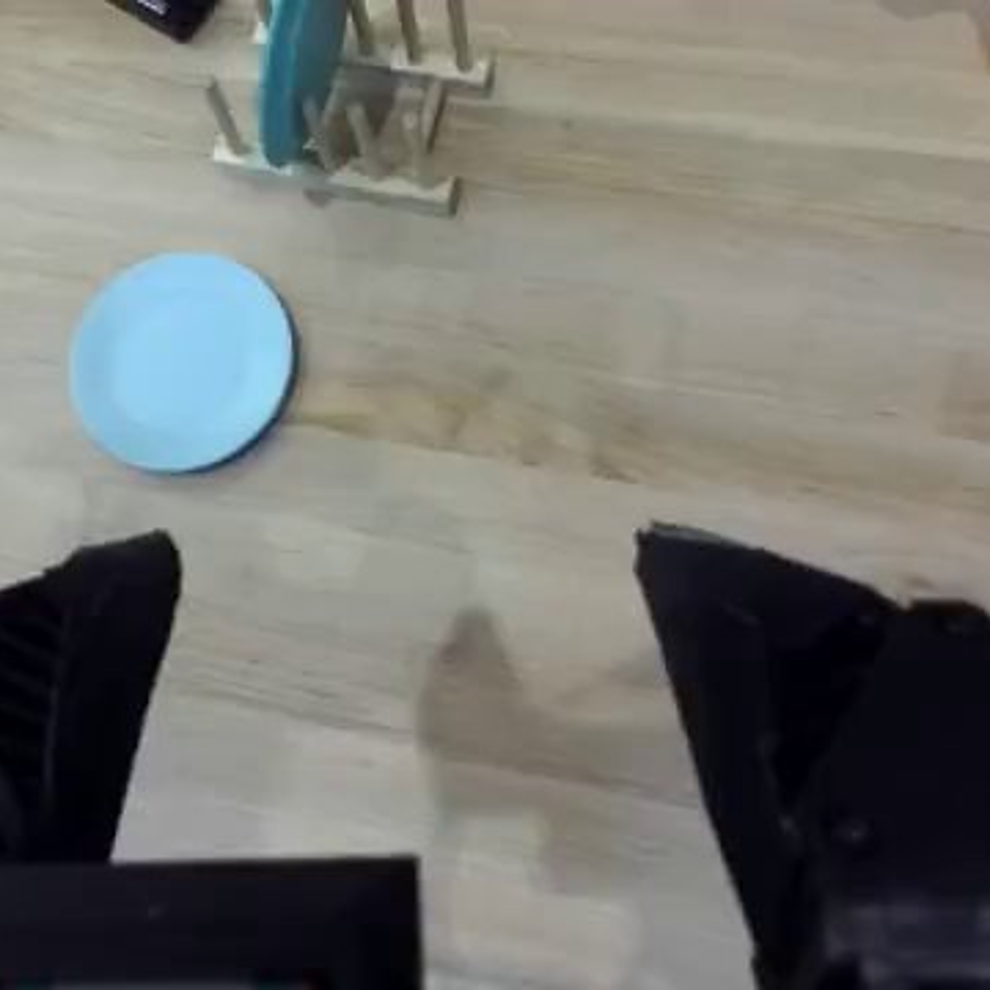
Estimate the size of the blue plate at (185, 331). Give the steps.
True size ≈ 11.4 cm
Opposite edges: (72, 363), (292, 363)
Size in pixels = 292 - 72 = 220 px
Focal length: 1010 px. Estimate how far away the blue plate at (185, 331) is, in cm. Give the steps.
Distance = focal length * true size / size in pixels = 1010 * 11.4 / 220 = 52.3 cm
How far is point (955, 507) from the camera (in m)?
0.442
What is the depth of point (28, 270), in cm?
53.2
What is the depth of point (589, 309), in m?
0.485
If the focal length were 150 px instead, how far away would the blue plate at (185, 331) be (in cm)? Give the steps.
Distance = focal length * true size / size in pixels = 150 * 11.4 / 220 = 7.8 cm
